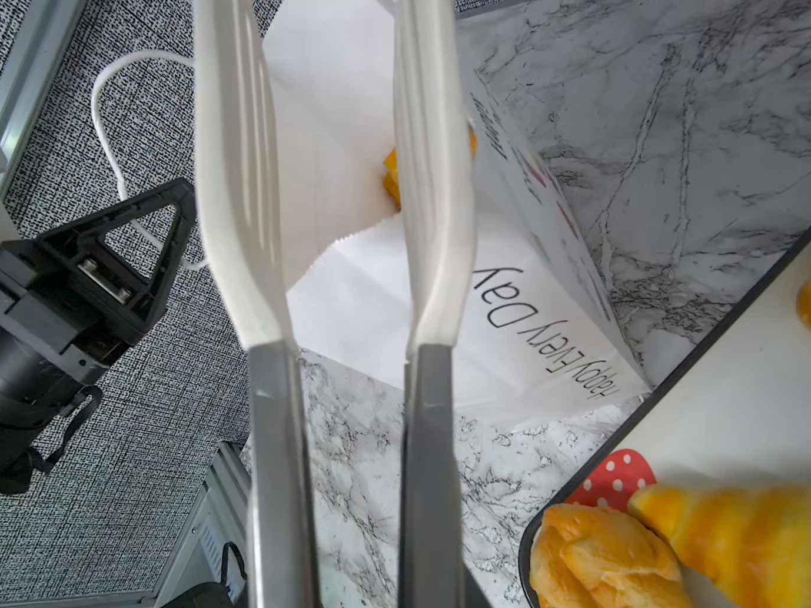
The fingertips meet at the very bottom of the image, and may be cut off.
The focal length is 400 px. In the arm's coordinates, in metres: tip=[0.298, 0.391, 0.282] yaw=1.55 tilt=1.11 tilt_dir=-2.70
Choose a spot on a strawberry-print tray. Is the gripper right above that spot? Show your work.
Strawberry-print tray: at (734, 398)
Spot straight below the gripper: (615, 567)
Gap right in the picture ≈ 0.081 m
Gap up in the picture ≈ 0.092 m
Picture right, in the arm's axes = (cos(yaw), sin(yaw)) = (cos(1.55), sin(1.55)) = (0.021, 1.000)
Picture up, in the arm's axes = (-sin(yaw), cos(yaw)) = (-1.000, 0.021)
Move = gap right × picture right + gap up × picture up = 0.081 × (0.021, 1.000) + 0.092 × (-1.000, 0.021) = (-0.090, 0.083) m
Goal = tip + move = (0.298, 0.391) + (-0.090, 0.083) = (0.208, 0.474) m
Distance to move = √((-0.090)² + 0.083²) = 0.122 m
Lined up (within 0.02 m)? 0.122 ≥ 0.02, so no
